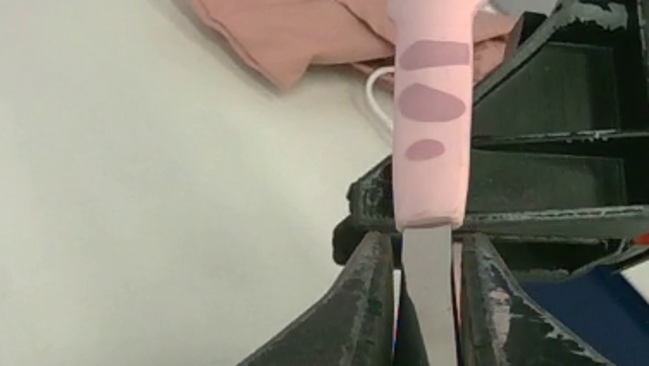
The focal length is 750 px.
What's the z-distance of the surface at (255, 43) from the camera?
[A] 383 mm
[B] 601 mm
[B]

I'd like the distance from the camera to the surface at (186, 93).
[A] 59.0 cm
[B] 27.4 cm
[A]

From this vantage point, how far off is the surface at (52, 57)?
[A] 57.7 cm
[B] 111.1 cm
[A]

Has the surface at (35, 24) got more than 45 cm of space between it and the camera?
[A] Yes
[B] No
[A]

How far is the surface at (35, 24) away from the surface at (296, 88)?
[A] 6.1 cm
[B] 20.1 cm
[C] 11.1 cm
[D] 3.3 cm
[B]

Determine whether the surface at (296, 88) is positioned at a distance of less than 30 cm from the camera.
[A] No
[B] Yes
[A]

